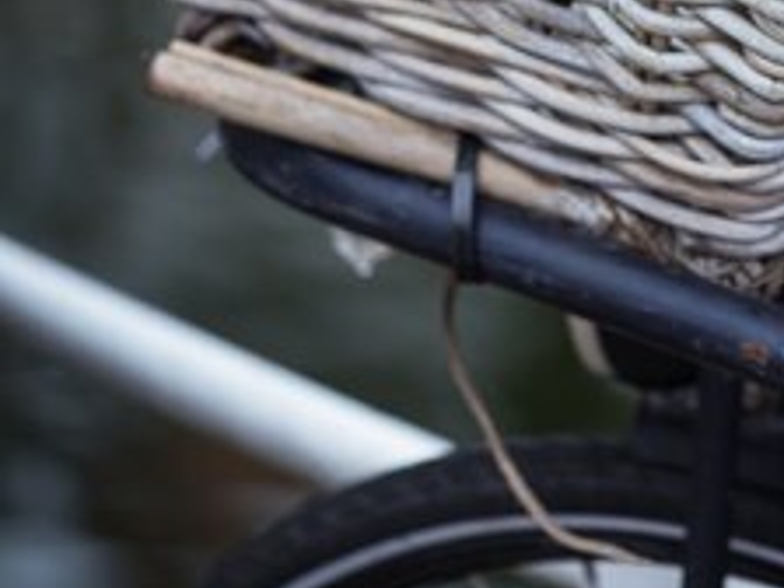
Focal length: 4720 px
Prompt: Guess how far the wooden slat is from the lens. Answer in m.
Response: Around 1.88 m.

Prompt: Can you measure the wooden slat near x=344, y=127 to the spot at x=232, y=8 in m?
Response: Roughly 0.09 m.

Prompt: Depth of the spot at x=309, y=131 from the viewer in m?
Response: Somewhere near 1.89 m.

Prompt: What's the camera's distance to the spot at x=337, y=117 in m?
Response: Its depth is about 1.88 m.

Prompt: Kindly provide the distance between the spot at x=337, y=117 and the spot at x=771, y=190. Answer in m.
Response: It's about 0.19 m.

Prompt: I want to know how far the spot at x=771, y=190 is from the camera. Answer in m.
Response: Depth: 1.80 m.

